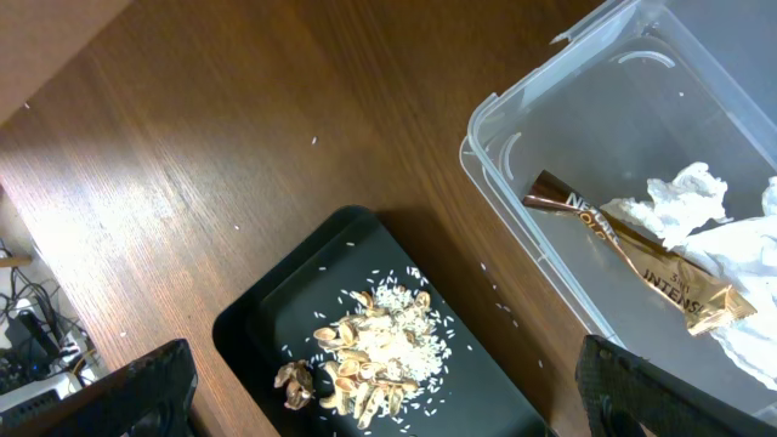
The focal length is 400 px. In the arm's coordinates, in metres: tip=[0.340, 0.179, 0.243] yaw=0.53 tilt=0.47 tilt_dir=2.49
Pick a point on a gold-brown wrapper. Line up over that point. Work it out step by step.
Gold-brown wrapper: pixel (713, 305)
Going straight down, the gripper lands at: (442, 253)
Error right in the picture: about 0.190 m
Error up in the picture: about -0.026 m
Picture right, in the arm's axes = (cos(yaw), sin(yaw)) = (cos(0.53), sin(0.53)) = (0.863, 0.506)
Picture up, in the arm's axes = (-sin(yaw), cos(yaw)) = (-0.506, 0.863)
Move = error right * picture right + error up * picture up = 0.190 * (0.863, 0.506) + (-0.026) * (-0.506, 0.863) = (0.177, 0.074) m
Goal = tip + move = (0.340, 0.179) + (0.177, 0.074) = (0.517, 0.253) m
Length of the move = sqrt(0.177^2 + 0.074^2) = 0.192 m
Lined up before moving (within 0.02 m)? 0.192 >= 0.02, so no
